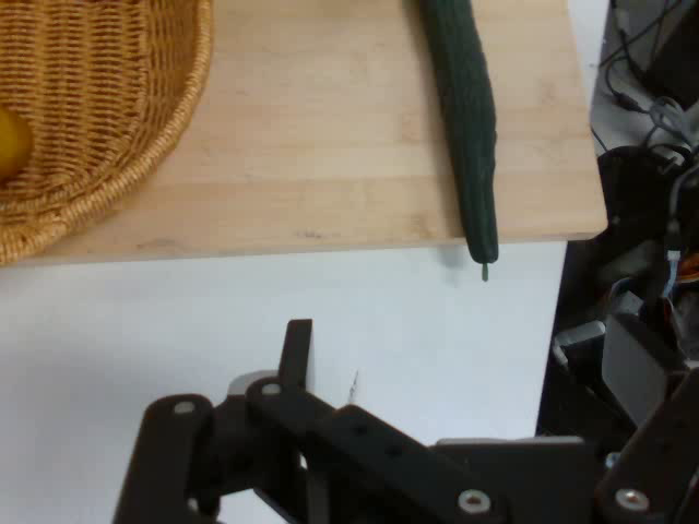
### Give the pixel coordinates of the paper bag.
no paper bag visible

### Do you have the board in sight?
yes

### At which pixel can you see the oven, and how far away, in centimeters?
not in the image

### If I'm looking through this camera, how far away is point (x=161, y=171)? Measure in centimeters.
42.8

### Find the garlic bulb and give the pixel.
not found

